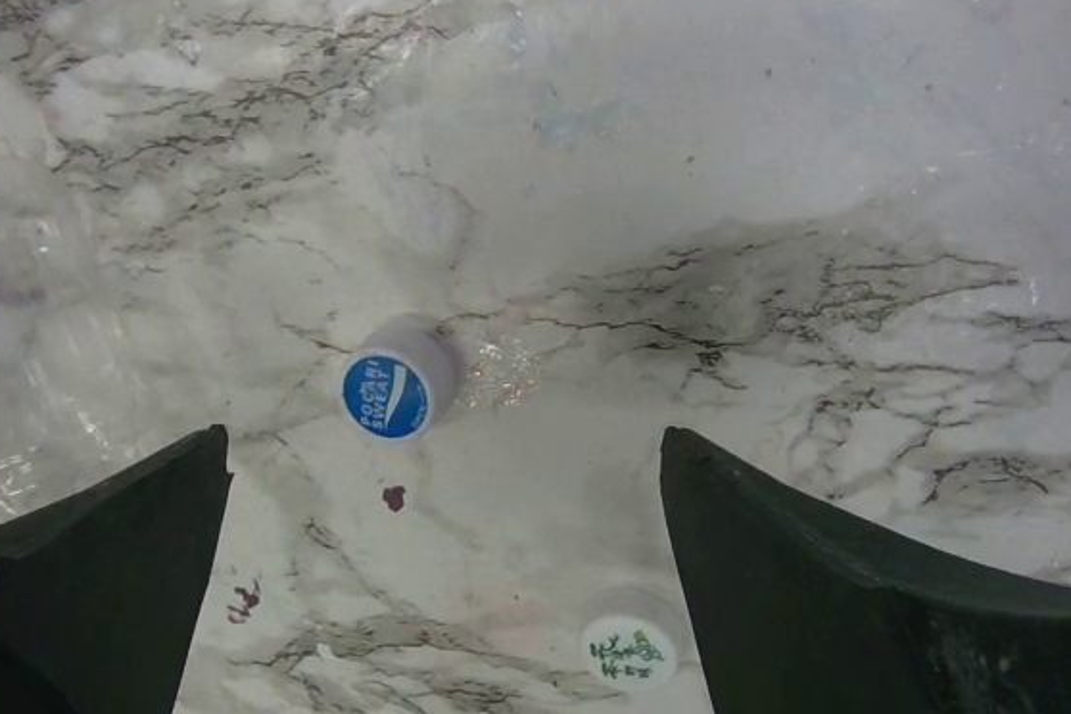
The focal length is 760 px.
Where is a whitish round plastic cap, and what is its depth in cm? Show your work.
Pixel: (398, 384)
Opposite edges: (361, 428), (436, 338)
Apparent span = sqrt((436 - 361)^2 + (428 - 338)^2) = 117 px
True span: about 3.3 cm
Distance = focal length * true span / apparent span = 760 * 3.3 / 117 = 21.4 cm
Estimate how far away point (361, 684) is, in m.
0.27
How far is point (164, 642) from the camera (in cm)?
11.8
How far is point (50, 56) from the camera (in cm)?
21.2
